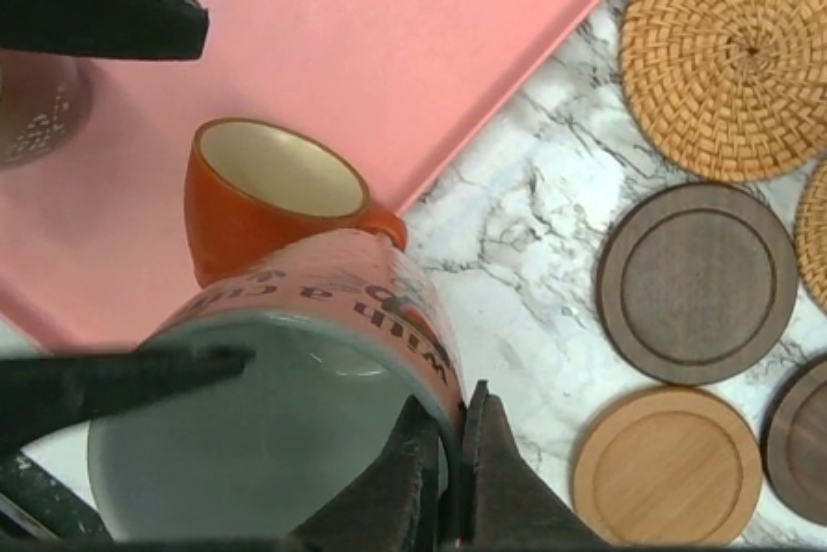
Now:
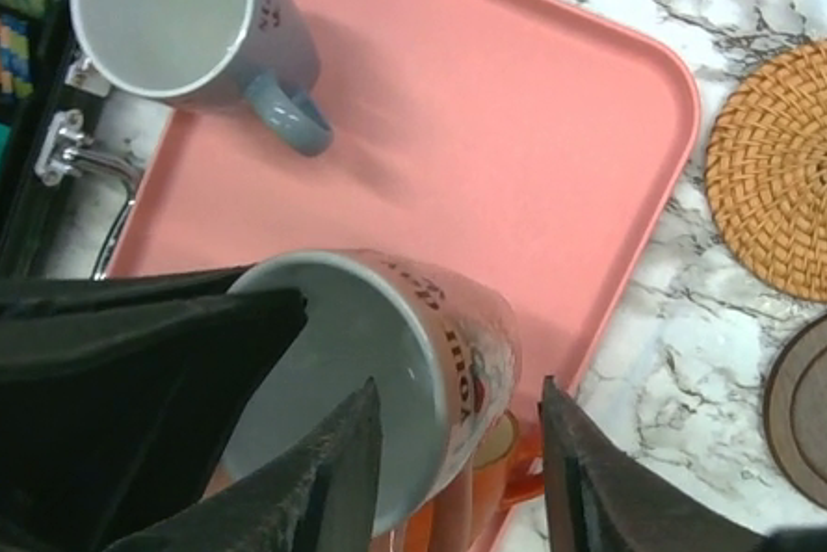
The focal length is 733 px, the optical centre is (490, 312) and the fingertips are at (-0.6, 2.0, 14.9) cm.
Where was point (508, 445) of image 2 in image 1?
[356, 207]
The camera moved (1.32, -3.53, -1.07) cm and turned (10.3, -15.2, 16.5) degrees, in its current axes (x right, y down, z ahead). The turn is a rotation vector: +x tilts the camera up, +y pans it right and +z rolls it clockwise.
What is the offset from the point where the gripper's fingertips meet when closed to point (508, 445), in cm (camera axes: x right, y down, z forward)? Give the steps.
Match in image 1: (356, 207)
Lens distortion: small
Without the rotation = (356, 207) rotated by (-10.3, 15.2, -16.5) degrees = (545, 353)
Shift in y = 353 − 445 = -92 px
Pixels from centre = 353 − 312 = 41 px
Depth = (focal length × move down − pixels from centre × move ahead) ÷ shift = (733 × (-3.53) − 41 × (-1.07)) ÷ (-92) = (-2587.49 − (-43.87)) ÷ (-92) = -2543.62 ÷ (-92) = 27.6 cm
Right of the camera = (x − centre x) × depth ÷ focal length = (508 − 490) × 27.6 ÷ 733 = 0.7 cm
Down from the camera = (y − centre y) × depth ÷ focal length = (445 − 312) × 27.6 ÷ 733 = 5.0 cm
Offset = (right, down, depth) − fingertips = (0.7, 5.0, 27.6) − (-0.6, 2.0, 14.9) = (1.3, 3.0, 12.7) cm
Is that point where the fingertips would close? no
